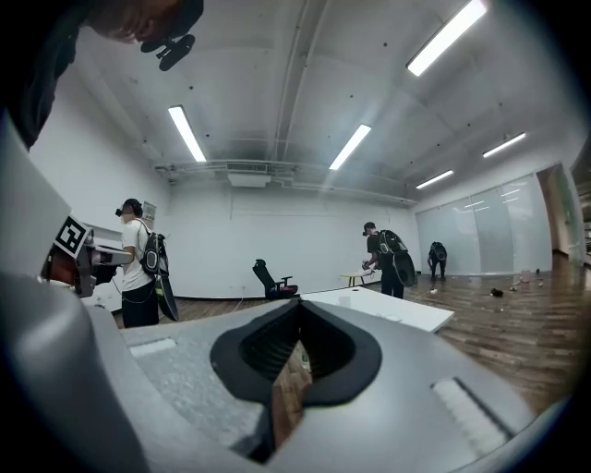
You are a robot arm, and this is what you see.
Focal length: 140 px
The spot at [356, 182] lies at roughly 3.72 m from the camera.
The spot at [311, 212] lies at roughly 3.44 m from the camera.
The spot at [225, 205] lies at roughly 2.99 m from the camera.
